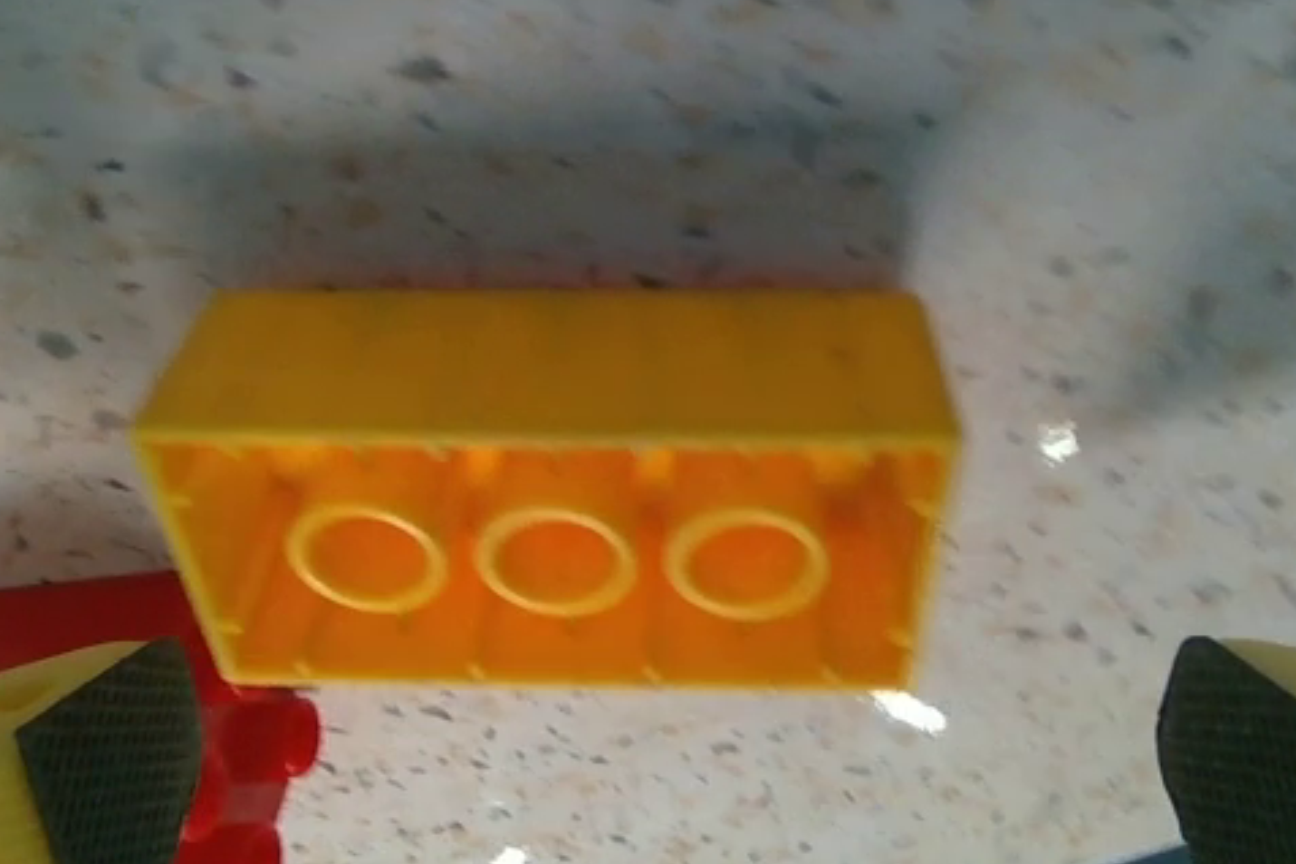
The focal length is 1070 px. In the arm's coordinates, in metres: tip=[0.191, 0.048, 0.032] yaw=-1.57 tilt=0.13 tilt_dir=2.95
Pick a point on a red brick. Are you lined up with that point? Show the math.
Red brick: at (237, 832)
Going straight down, the gripper lands at: (677, 660)
Gap right in the picture ≈ -0.049 m
Gap up in the picture ≈ -0.033 m
Picture right, in the arm's axes = (cos(yaw), sin(yaw)) = (cos(-1.57), sin(-1.57)) = (0.001, -1.000)
Picture up, in the arm's axes = (-sin(yaw), cos(yaw)) = (1.000, 0.001)
Move = gap right × picture right + gap up × picture up = -0.049 × (0.001, -1.000) + (-0.033) × (1.000, 0.001) = (-0.033, 0.049) m
Target = tip + move = (0.191, 0.048) + (-0.033, 0.049) = (0.158, 0.097) m
Distance to move = √((-0.033)² + 0.049²) = 0.059 m
Lined up (within 0.02 m)? 0.059 ≥ 0.02, so no
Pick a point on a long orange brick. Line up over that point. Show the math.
Long orange brick: at (561, 484)
Going straight down, the gripper lands at: (677, 660)
Gap right in the picture ≈ -0.009 m
Gap up in the picture ≈ 0.019 m
Picture right, in the arm's axes = (cos(yaw), sin(yaw)) = (cos(-1.57), sin(-1.57)) = (0.001, -1.000)
Picture up, in the arm's axes = (-sin(yaw), cos(yaw)) = (1.000, 0.001)
Move = gap right × picture right + gap up × picture up = -0.009 × (0.001, -1.000) + 0.019 × (1.000, 0.001) = (0.019, 0.009) m
Target = tip + move = (0.191, 0.048) + (0.019, 0.009) = (0.210, 0.057) m
Distance to move = √(0.019² + 0.009²) = 0.021 m
Lined up to begin with (within 0.02 m)? 0.021 ≥ 0.02, so no
